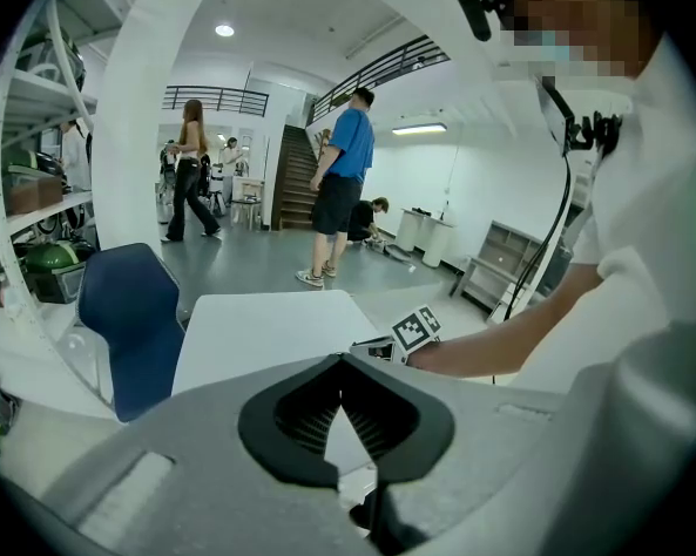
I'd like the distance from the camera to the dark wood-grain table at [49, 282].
not in view
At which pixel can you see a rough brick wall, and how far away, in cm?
not in frame
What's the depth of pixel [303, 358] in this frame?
48.0cm
